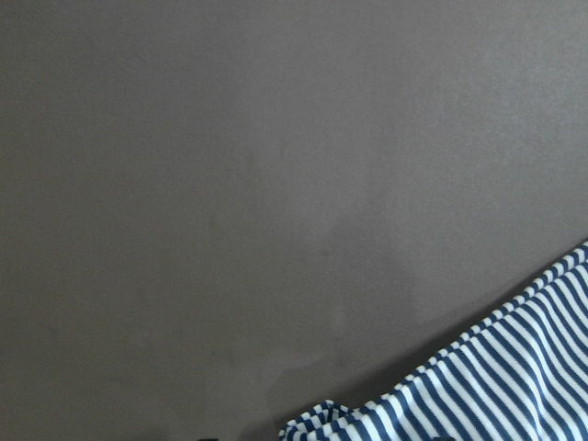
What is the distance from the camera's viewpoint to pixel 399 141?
18.4cm

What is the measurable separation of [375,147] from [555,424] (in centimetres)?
13.3

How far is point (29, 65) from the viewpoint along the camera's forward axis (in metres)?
0.17

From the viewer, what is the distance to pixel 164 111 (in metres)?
0.17

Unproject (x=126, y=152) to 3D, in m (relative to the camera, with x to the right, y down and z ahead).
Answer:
(-0.066, -0.028, 0.168)

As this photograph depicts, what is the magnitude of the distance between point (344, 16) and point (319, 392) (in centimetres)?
15.8

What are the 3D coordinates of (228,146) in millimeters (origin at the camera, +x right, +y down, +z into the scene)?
(-27, -31, 173)

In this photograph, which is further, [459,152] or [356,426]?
[459,152]

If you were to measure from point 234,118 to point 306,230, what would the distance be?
2.13 inches

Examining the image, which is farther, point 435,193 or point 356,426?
point 435,193

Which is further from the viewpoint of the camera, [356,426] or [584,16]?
[584,16]

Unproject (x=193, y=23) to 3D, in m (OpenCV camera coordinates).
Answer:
(-0.041, -0.081, 0.173)

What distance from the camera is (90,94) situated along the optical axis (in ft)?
0.55

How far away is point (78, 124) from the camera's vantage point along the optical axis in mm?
166

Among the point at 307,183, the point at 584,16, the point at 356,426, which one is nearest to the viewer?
the point at 356,426

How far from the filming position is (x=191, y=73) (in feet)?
0.57

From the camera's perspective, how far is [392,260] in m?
0.18

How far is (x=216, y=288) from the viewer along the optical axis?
17.1 centimetres

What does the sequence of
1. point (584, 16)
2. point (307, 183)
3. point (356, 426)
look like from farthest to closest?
point (584, 16), point (307, 183), point (356, 426)

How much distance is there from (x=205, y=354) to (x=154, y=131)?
0.297 feet

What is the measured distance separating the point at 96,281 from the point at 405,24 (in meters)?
0.17

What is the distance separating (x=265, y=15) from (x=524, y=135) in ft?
0.41

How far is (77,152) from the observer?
6.52 inches
